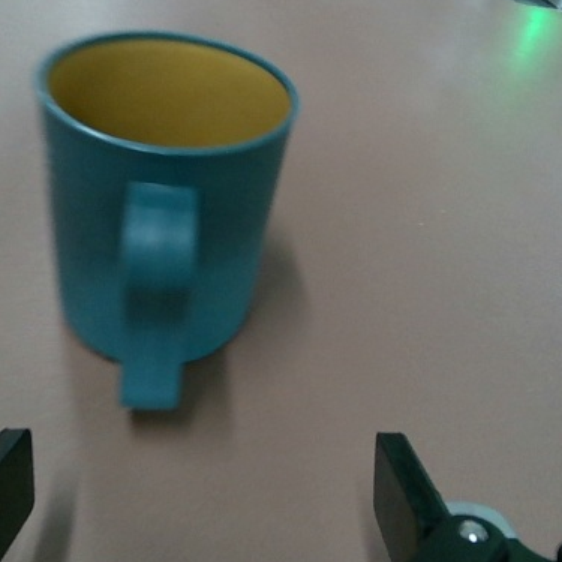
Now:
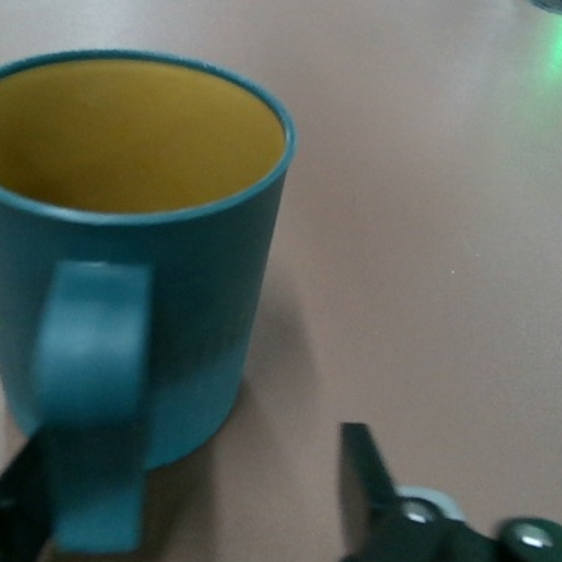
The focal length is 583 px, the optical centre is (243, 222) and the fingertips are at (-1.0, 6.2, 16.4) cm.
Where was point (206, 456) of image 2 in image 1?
[221, 357]
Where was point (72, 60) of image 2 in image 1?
[123, 35]
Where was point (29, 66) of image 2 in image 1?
[96, 41]
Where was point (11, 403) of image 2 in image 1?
[68, 314]
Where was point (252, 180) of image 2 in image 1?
[264, 131]
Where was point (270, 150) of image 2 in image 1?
[277, 110]
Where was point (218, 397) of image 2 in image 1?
[234, 306]
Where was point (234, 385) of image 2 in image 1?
[245, 301]
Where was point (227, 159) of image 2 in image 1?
[242, 115]
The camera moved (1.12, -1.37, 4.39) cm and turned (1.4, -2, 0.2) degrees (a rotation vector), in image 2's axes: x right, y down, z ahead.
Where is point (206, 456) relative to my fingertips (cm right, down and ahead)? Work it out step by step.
Match in image 1: (221, 357)
Lens distortion: small
With the camera's turn undone = (221, 357) rotated by (-1.4, 2, -0.2) degrees = (242, 372)
Disparity in y = 372 - 456 = -84 px
Pixels from centre = 372 - 222 = 150 px
Depth = (focal length * move down - pixels from centre * move ahead) / disparity = (583 * (-1.37) - 150 * 4.39) / (-84) = (-798.71 - 658.5) / (-84) = -1457.21 / (-84) = 17.3 cm
Right of the camera = (x - centre x) * depth / focal length = (206 - 243) * 17.3 / 583 = -1.1 cm
Down from the camera = (y - centre y) * depth / focal length = (456 - 222) * 17.3 / 583 = 6.9 cm
Offset = (right, down, depth) - fingertips = (-1.1, 6.9, 17.3) - (-1.0, 6.2, 16.4) = (-0.1, 0.7, 0.9) cm
Would closing now pinch that exact spot? maybe
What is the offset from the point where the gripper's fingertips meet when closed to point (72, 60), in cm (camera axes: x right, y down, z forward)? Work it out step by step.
Match in image 1: (123, 35)
Lens distortion: small
With the camera's turn undone = (123, 35) rotated by (-1.4, 2, -0.2) degrees = (144, 52)
Disparity in x = 144 - 72 = 72 px
Pixels from centre = 144 - 243 = -99 px
Depth = (focal length * move right - pixels from centre * move ahead) / disparity = (583 * 1.12 - (-99) * 4.39) / 72 = (652.96 - (-434.61)) / 72 = 1087.57 / 72 = 15.1 cm
Right of the camera = (x - centre x) * depth / focal length = (72 - 243) * 15.1 / 583 = -4.4 cm
Down from the camera = (y - centre y) * depth / focal length = (60 - 222) * 15.1 / 583 = -4.2 cm
Offset = (right, down, depth) - fingertips = (-4.4, -4.2, 15.1) - (-1.0, 6.2, 16.4) = (-3.4, -10.4, -1.3) cm
Would closing now pinch that exact spot? no
